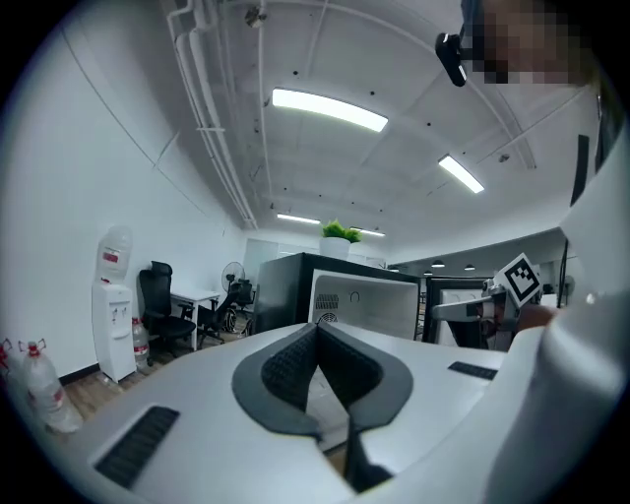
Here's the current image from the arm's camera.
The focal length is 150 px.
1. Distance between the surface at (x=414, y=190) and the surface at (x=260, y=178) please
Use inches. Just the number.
153.5
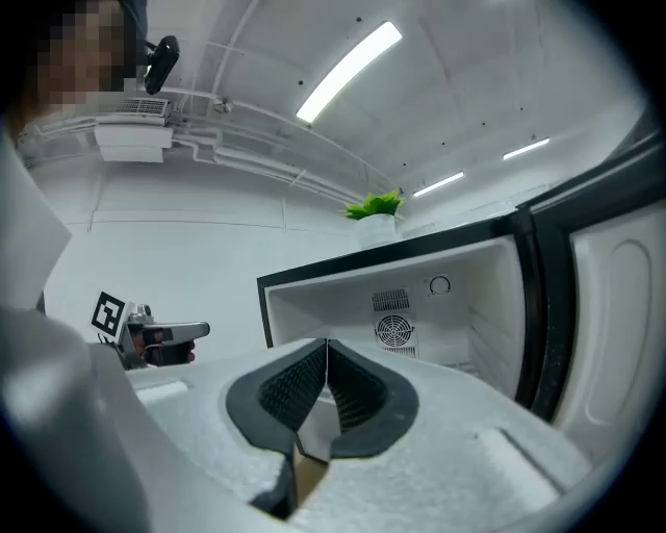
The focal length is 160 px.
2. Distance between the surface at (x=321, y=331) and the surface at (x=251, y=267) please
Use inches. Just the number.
73.8
